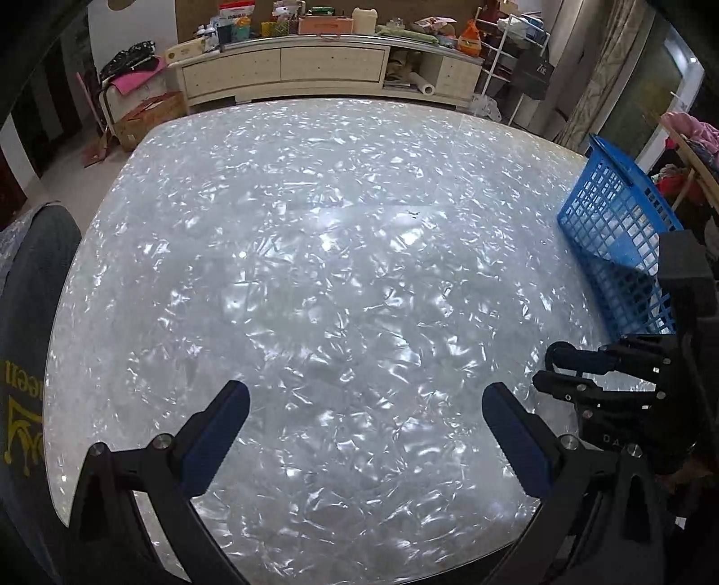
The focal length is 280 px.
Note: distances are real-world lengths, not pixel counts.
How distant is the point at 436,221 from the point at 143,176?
1.180ft

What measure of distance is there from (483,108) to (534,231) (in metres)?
1.720

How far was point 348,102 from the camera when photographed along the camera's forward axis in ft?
1.179

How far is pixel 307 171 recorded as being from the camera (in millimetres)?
261

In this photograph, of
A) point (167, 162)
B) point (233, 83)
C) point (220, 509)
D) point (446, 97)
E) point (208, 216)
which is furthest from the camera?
point (446, 97)

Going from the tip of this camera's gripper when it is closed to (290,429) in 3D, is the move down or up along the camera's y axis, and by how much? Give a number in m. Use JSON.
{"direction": "down", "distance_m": 0.044}

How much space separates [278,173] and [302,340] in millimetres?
181

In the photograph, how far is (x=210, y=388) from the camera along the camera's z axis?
0.511ft

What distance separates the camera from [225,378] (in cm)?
16.1

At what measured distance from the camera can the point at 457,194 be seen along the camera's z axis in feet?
0.898

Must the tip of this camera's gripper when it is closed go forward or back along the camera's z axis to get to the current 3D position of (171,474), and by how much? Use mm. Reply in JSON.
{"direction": "back", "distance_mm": 81}

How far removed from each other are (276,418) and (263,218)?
0.166m

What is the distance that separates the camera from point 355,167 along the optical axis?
0.892 feet

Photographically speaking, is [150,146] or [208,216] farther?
[150,146]

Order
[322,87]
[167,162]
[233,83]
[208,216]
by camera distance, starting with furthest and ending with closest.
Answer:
[322,87]
[233,83]
[167,162]
[208,216]

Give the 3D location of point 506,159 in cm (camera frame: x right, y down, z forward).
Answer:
(21.8, -21.7, 34.0)

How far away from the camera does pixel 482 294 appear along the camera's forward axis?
216mm

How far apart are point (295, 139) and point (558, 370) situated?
37.5 centimetres

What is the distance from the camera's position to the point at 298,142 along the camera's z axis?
286mm

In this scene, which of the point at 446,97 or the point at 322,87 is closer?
the point at 322,87

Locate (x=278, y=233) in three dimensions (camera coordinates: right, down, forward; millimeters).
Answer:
(-71, -57, 219)

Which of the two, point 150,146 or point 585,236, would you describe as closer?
point 585,236

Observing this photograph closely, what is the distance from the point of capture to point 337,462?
14.8cm

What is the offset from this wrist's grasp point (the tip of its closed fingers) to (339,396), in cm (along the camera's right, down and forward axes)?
(-1.5, 2.5, 3.7)

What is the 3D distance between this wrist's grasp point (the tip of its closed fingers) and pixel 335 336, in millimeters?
59

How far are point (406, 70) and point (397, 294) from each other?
5.900 ft

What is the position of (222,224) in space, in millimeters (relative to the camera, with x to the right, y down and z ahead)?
(-126, -68, 216)
